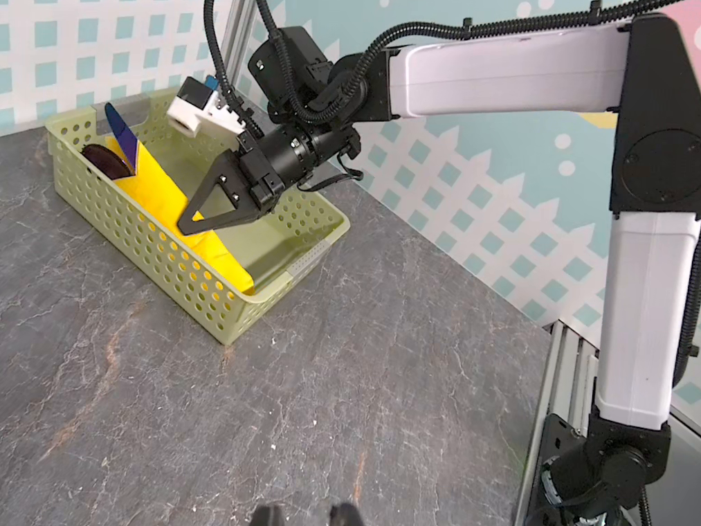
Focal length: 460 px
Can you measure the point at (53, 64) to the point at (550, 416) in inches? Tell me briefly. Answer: 30.4 inches
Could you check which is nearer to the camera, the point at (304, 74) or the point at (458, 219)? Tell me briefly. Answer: The point at (304, 74), I think.
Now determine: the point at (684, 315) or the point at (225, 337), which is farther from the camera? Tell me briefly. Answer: It's the point at (225, 337).
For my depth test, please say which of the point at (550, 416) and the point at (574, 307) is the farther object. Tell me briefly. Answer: The point at (574, 307) sits farther back.
